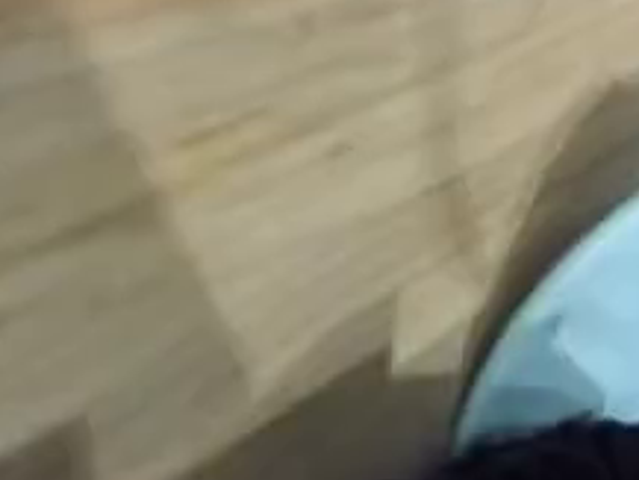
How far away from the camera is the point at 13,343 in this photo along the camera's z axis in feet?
0.304

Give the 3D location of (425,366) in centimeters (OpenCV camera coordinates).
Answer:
(1.7, 2.0, 16.7)

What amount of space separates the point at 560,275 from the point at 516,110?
3.2 centimetres

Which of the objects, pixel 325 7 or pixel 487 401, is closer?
pixel 325 7

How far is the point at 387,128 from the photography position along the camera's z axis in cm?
13.6

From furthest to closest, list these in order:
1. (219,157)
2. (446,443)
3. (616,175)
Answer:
(616,175), (446,443), (219,157)

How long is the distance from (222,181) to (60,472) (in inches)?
1.31

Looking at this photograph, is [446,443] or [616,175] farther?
[616,175]

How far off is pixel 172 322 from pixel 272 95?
0.084ft

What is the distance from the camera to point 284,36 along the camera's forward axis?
112mm

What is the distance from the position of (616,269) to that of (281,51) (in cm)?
9.5

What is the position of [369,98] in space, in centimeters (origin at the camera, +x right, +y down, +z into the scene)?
(0.6, -1.6, 12.9)

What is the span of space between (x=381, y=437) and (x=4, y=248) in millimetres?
87

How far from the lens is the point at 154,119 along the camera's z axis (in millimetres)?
100

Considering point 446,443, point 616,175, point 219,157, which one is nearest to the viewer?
point 219,157

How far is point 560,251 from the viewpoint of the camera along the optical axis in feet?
0.586

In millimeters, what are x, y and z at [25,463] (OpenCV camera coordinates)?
(-27, 21, 98)

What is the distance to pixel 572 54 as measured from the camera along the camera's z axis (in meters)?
0.178

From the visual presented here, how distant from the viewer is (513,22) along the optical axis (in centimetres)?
15.6

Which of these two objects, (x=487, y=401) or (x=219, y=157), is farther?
(x=487, y=401)

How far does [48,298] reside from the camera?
0.095 meters

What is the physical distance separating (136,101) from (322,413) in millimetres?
62

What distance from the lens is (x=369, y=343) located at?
149 millimetres
